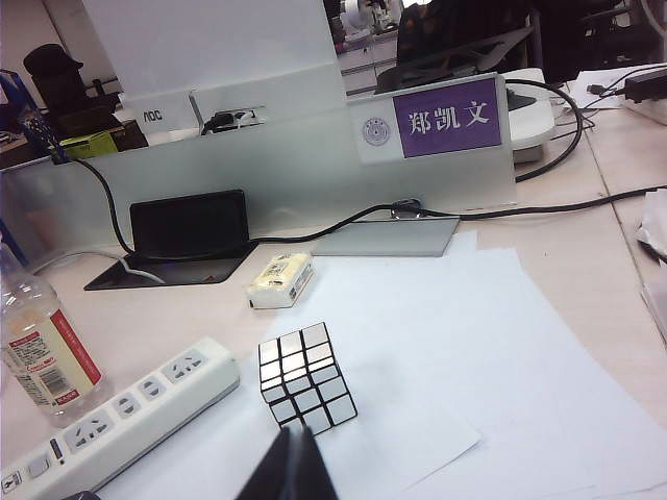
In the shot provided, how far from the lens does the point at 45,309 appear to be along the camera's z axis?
42.1 cm

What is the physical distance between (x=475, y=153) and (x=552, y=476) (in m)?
0.402

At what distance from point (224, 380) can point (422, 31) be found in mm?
2684

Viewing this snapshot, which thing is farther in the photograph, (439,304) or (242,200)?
(242,200)

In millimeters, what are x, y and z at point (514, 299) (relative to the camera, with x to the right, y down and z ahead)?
(164, 48, 447)

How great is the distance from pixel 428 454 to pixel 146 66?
883 mm

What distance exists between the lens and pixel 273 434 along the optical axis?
1.240 feet

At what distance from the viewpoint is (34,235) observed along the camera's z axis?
93.2 cm

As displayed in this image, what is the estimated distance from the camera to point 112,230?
34.38 inches

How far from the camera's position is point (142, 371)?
0.503 meters

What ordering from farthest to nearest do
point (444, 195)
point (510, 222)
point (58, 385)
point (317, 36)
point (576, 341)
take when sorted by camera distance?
point (317, 36) → point (444, 195) → point (510, 222) → point (58, 385) → point (576, 341)

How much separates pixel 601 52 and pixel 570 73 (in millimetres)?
205

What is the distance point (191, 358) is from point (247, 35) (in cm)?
54.2

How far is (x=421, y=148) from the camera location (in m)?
0.610

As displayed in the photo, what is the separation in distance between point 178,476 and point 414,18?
280.7 centimetres

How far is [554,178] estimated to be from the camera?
0.656 meters

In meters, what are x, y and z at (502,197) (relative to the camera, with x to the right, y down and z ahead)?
(0.213, -0.067, 0.619)

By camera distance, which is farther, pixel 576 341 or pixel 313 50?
pixel 313 50

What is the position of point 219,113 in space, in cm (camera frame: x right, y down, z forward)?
(-22.0, -24.8, 87.0)

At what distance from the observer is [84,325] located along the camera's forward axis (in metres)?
0.633

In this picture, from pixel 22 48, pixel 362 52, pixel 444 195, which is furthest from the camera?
pixel 22 48

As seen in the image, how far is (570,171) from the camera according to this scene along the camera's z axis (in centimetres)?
66.3

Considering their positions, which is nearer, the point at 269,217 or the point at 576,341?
the point at 576,341
